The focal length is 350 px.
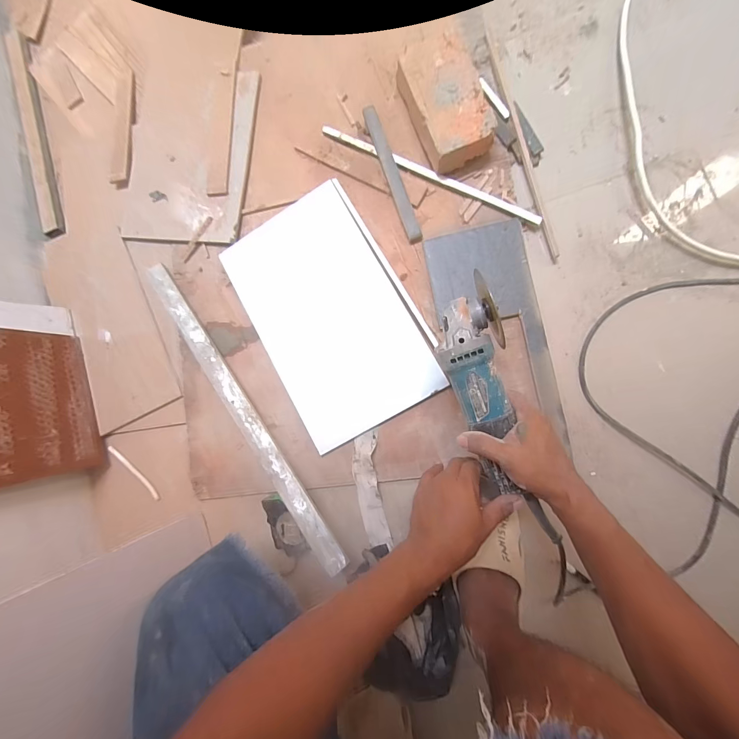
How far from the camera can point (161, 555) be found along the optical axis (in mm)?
530

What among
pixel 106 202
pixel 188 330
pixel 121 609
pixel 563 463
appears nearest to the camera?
pixel 563 463

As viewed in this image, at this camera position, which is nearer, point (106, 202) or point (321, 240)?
point (321, 240)

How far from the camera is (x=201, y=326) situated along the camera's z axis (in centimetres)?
61.1

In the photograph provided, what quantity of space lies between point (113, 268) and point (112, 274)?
0.041ft

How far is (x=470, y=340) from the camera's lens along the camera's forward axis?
1.296 ft

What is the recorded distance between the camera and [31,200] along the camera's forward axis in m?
0.70

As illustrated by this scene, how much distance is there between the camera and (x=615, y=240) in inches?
20.39

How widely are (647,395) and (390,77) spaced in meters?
0.64

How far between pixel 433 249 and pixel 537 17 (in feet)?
1.40

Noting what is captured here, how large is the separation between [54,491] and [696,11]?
1239 mm

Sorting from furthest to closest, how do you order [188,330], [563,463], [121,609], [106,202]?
[106,202], [188,330], [121,609], [563,463]

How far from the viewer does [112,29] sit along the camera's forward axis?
70.9 cm

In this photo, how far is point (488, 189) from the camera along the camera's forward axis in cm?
55.0

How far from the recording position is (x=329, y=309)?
1.930 feet

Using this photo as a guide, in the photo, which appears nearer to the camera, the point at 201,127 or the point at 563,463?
the point at 563,463

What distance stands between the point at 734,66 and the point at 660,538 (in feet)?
2.25

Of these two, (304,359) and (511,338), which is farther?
(304,359)

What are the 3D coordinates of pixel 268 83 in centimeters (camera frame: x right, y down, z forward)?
(-17.9, -50.6, 61.4)

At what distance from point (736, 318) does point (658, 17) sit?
464 mm

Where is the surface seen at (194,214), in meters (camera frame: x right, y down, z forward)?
(-0.314, -0.279, 0.623)

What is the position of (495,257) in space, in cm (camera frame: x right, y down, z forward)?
(19.4, -17.1, 53.3)

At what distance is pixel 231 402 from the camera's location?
0.57 m
